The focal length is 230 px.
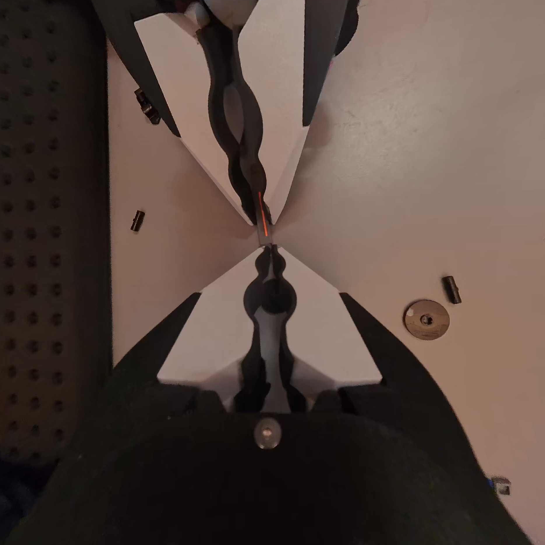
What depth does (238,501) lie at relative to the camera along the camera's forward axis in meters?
0.04

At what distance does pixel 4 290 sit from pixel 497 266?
1.128 feet

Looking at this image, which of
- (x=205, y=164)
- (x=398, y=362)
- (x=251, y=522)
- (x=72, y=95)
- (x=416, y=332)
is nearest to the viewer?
(x=251, y=522)

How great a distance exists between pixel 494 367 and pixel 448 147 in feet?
0.43

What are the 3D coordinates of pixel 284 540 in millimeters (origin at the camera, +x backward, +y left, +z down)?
(-37, -2, 42)

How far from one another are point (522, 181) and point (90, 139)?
0.940ft

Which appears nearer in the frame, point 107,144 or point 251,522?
point 251,522

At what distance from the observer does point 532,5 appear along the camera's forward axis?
0.13 metres

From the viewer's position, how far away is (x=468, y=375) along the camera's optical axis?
139mm

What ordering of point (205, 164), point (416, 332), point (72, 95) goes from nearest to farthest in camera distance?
point (205, 164), point (416, 332), point (72, 95)

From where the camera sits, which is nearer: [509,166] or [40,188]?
[509,166]

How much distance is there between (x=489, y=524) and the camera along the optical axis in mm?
42

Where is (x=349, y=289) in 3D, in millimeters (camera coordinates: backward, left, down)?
(-152, -50, 11)

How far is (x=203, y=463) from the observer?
0.148 feet

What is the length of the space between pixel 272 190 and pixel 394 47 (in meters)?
0.12

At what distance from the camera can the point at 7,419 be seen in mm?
184

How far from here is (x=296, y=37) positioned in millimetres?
83

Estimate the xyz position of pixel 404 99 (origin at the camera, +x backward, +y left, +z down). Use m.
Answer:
(-0.144, -0.081, -0.107)

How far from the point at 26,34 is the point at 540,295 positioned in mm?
392

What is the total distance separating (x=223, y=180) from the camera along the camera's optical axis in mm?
127

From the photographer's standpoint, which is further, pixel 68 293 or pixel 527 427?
pixel 68 293

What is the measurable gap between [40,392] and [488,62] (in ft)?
1.21

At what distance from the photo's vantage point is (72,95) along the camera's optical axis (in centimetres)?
17.0
